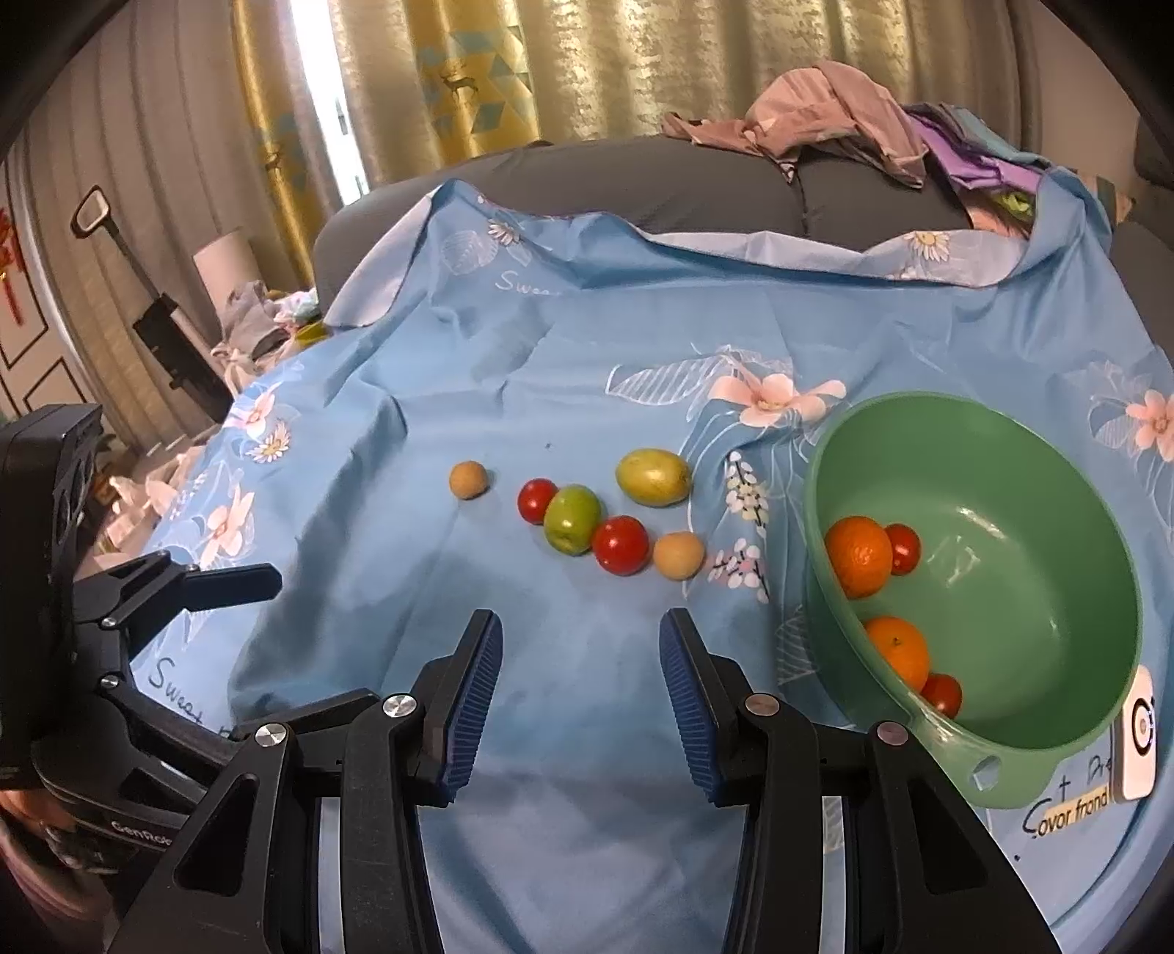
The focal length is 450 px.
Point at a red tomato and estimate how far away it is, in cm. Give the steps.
Pixel: (538, 500)
Opposite edges: (524, 520), (544, 478)
Size in pixels = sqrt((544 - 524)^2 + (520 - 478)^2) = 47 px
Physical size ≈ 2.8 cm
Depth = focal length * physical size / size in pixels = 450 * 2.8 / 47 = 26.8 cm
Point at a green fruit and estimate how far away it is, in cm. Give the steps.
Pixel: (571, 518)
Opposite edges: (559, 551), (584, 487)
Size in pixels = sqrt((584 - 559)^2 + (551 - 487)^2) = 69 px
Physical size ≈ 3.9 cm
Depth = focal length * physical size / size in pixels = 450 * 3.9 / 69 = 25.4 cm
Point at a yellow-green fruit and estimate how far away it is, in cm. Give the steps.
Pixel: (654, 478)
Opposite edges: (615, 477), (690, 477)
Size in pixels = 690 - 615 = 75 px
Physical size ≈ 4.5 cm
Depth = focal length * physical size / size in pixels = 450 * 4.5 / 75 = 27.0 cm
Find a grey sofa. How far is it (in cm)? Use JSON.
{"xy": [588, 177], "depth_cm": 48.6}
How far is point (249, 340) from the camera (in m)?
0.581
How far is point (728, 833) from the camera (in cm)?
13.0
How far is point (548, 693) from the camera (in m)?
0.204
